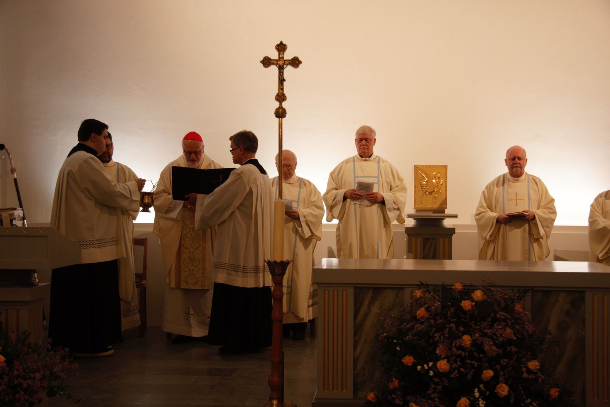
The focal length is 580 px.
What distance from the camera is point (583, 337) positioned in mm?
3193

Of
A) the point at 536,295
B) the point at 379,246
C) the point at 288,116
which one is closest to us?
the point at 536,295

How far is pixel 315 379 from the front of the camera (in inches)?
184

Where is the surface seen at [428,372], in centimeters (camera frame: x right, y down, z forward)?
(58, 79, 274)

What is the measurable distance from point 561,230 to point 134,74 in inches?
238

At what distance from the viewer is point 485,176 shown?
26.0ft

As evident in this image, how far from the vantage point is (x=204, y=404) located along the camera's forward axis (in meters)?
3.97

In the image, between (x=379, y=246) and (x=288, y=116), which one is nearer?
(x=379, y=246)

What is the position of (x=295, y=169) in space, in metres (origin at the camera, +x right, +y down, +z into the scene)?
(-0.12, -0.43, 7.31)

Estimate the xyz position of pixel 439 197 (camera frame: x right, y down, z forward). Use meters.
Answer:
(1.62, -0.07, 7.02)

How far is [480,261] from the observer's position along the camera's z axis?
12.0 feet

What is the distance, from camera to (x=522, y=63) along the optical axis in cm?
791

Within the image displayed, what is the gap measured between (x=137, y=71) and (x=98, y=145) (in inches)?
110

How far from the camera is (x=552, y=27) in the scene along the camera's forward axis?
309 inches

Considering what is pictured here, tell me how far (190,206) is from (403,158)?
336 cm

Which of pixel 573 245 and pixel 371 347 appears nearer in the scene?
pixel 371 347

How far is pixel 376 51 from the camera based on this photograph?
26.2 ft

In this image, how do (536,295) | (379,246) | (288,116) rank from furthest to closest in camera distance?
(288,116) → (379,246) → (536,295)

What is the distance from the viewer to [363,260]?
378 centimetres

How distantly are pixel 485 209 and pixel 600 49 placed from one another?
9.44 ft

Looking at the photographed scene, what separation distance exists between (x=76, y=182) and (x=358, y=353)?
10.6 feet

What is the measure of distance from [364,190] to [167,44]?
3.49m
